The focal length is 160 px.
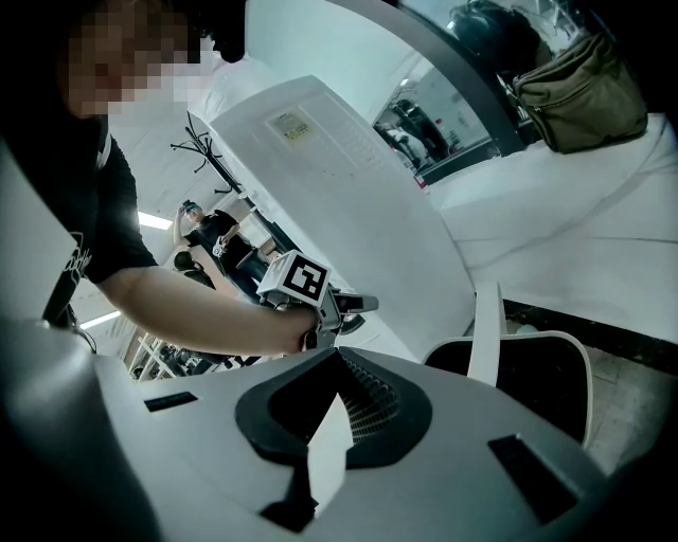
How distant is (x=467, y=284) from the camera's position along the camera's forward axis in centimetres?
38.6

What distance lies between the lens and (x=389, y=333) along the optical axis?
33.4 cm

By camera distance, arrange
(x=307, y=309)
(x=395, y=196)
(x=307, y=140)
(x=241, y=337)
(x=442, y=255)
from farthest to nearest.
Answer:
(x=442, y=255)
(x=395, y=196)
(x=307, y=140)
(x=307, y=309)
(x=241, y=337)

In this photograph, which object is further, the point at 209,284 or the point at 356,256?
the point at 209,284

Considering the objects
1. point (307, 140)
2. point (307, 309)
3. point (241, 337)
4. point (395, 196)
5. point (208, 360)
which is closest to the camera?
point (241, 337)

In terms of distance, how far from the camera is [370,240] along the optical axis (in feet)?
0.95

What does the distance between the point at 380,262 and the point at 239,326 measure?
0.825 ft

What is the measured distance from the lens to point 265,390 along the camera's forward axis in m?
0.06

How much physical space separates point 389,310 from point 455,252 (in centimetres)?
24.0

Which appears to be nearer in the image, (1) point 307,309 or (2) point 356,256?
(1) point 307,309

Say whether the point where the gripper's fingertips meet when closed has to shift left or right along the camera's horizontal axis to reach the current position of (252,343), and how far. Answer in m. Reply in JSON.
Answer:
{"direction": "left", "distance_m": 0.095}

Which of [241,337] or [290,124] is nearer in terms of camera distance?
[241,337]

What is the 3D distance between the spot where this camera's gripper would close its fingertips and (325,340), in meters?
0.12

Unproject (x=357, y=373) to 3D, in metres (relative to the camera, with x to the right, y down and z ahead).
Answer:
(0.011, 0.058, 0.080)

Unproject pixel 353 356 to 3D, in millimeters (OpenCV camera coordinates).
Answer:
(10, 53, 91)

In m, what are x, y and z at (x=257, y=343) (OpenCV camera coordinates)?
(-0.097, 0.090, 0.174)

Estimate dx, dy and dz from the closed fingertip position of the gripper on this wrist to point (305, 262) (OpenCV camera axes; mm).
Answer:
(-37, -63, 110)

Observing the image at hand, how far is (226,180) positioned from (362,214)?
0.90 m

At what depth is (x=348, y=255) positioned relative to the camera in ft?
0.92

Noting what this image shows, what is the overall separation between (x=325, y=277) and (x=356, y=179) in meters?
0.19

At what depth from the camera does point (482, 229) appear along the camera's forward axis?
267 mm

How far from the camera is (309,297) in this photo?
20.0 centimetres

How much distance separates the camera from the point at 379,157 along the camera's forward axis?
0.28 metres

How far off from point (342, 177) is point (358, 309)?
236 millimetres

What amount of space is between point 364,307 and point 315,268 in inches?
4.51

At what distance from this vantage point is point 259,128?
21.4 centimetres

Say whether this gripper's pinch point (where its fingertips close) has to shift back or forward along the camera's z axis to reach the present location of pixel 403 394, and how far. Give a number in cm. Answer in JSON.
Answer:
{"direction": "back", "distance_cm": 5.4}
